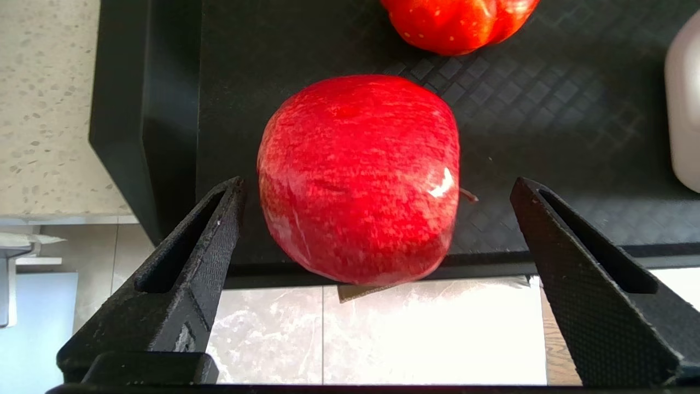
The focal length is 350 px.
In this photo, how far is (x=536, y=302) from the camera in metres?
0.99

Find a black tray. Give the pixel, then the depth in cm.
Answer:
[547, 137], 17.9 cm

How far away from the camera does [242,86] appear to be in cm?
19.6

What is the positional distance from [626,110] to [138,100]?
0.24m

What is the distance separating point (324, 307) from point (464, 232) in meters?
0.93

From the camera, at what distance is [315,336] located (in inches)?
40.01

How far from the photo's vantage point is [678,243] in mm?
169

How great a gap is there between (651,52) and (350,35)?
161 millimetres

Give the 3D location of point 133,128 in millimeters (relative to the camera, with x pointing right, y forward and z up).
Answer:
(-100, 164, 32)

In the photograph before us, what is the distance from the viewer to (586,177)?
0.17 meters

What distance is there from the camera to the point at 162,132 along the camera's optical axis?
0.573 feet

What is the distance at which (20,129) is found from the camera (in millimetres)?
201

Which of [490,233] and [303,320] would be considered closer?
[490,233]

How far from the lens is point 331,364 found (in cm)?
99.5

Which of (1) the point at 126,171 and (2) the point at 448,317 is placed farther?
(2) the point at 448,317

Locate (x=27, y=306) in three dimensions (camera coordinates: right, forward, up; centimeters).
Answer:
(-78.3, 86.2, -27.0)

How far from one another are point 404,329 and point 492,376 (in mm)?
267
